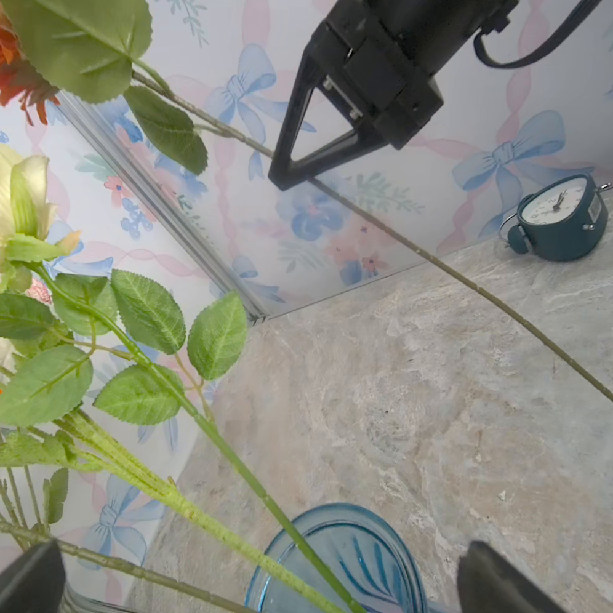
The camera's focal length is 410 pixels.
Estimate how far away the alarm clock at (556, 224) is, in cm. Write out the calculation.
Real size ≈ 9.3 cm
Endpoints: (541, 190), (572, 259)
Size in pixels = √((572 − 541)² + (259 − 190)²) = 76 px
Depth = focal length × real size / size in pixels = 410 × 9.3 / 76 = 50.2 cm
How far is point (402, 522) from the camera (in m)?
0.428
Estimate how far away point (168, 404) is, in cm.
23.7
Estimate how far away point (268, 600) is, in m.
0.227
